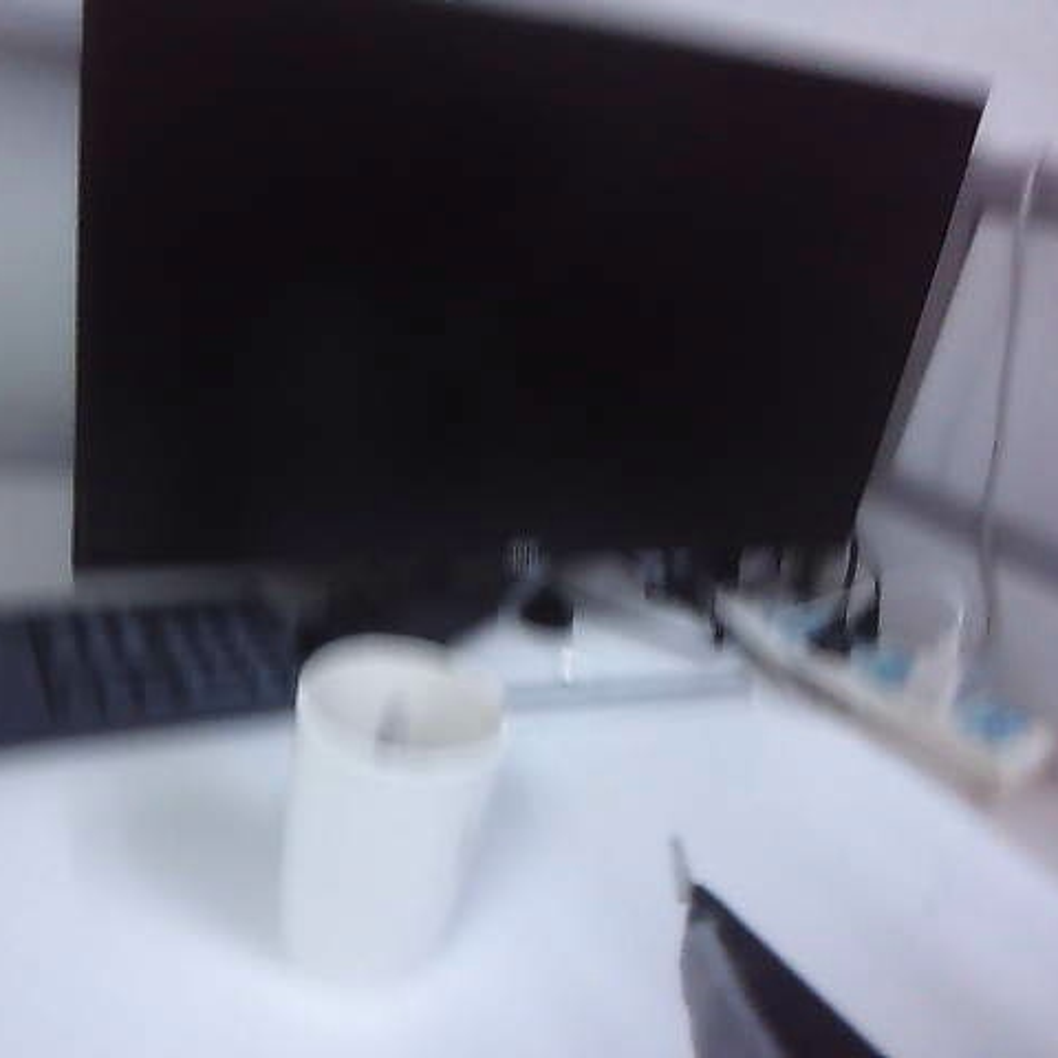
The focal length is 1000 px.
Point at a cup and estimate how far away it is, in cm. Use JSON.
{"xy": [397, 726], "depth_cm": 41.9}
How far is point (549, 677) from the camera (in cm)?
67.0
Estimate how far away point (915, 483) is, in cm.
85.4
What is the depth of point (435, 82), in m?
0.494
